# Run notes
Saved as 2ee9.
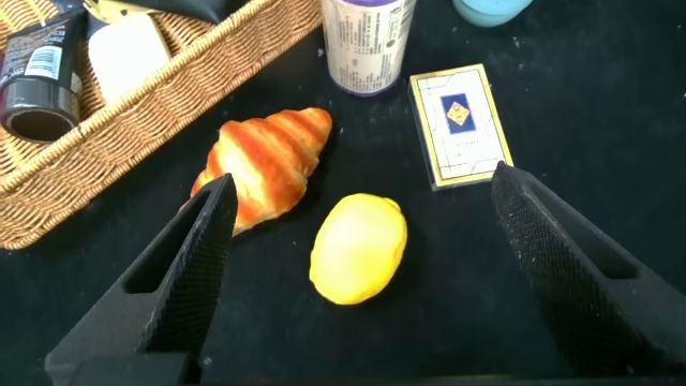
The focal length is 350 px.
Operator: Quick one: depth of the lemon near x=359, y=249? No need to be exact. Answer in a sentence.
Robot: In camera coordinates, the lemon near x=359, y=249 has a depth of 22 cm.
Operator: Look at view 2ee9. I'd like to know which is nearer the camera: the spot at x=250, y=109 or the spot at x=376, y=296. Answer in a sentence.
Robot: From the camera's viewpoint, the closer of the spot at x=250, y=109 and the spot at x=376, y=296 is the spot at x=376, y=296.
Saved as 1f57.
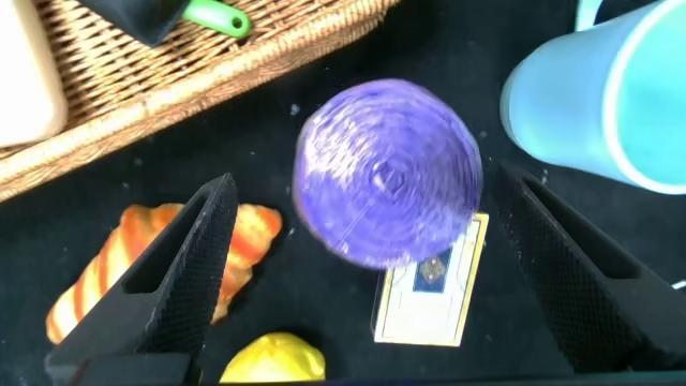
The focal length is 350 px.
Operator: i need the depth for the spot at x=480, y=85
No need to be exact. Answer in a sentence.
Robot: Along the camera's viewing axis, the spot at x=480, y=85 is 22 cm out.
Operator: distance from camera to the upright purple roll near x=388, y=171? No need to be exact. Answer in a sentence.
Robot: The camera sees the upright purple roll near x=388, y=171 at a depth of 11 cm.
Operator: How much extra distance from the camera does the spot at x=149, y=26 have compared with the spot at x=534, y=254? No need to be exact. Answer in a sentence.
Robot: With the spot at x=534, y=254 set to zero depth, the spot at x=149, y=26 sits at 7 cm.
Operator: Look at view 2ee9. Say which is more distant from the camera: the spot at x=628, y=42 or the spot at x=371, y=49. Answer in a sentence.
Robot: As for the spot at x=628, y=42 and the spot at x=371, y=49, the farther away is the spot at x=628, y=42.
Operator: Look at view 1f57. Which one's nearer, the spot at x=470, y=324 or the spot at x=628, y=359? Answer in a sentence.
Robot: Between the spot at x=470, y=324 and the spot at x=628, y=359, the one more in the foreground is the spot at x=628, y=359.
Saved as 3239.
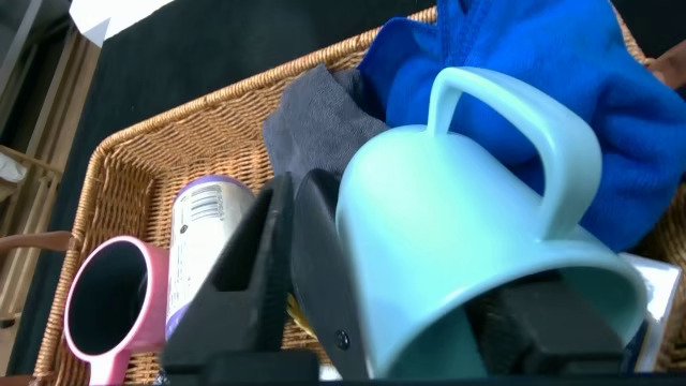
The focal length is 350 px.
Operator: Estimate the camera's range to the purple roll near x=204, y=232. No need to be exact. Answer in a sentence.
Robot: Along the camera's viewing axis, the purple roll near x=204, y=232 is 22 cm out.
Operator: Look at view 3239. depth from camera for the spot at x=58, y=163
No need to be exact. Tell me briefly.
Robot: The scene depth at the spot at x=58, y=163 is 212 cm.
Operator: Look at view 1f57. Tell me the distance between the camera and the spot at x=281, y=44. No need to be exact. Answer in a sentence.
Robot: Relative to the camera, the spot at x=281, y=44 sits at a depth of 14 cm.
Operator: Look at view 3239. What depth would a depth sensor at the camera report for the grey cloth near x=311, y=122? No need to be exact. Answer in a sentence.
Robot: The camera sees the grey cloth near x=311, y=122 at a depth of 24 cm.
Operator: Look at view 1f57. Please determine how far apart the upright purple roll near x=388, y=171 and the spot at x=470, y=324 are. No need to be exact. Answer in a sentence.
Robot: The real-world distance between the upright purple roll near x=388, y=171 and the spot at x=470, y=324 is approximately 20 cm.
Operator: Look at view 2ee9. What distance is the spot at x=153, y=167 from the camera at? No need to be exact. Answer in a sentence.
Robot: Seen from the camera, the spot at x=153, y=167 lies at a depth of 30 cm.
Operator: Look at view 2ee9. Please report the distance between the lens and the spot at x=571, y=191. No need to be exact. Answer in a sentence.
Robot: The spot at x=571, y=191 appears at a camera distance of 27 cm.
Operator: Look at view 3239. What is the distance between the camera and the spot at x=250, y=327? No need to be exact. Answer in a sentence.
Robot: The z-distance from the camera to the spot at x=250, y=327 is 7 cm.
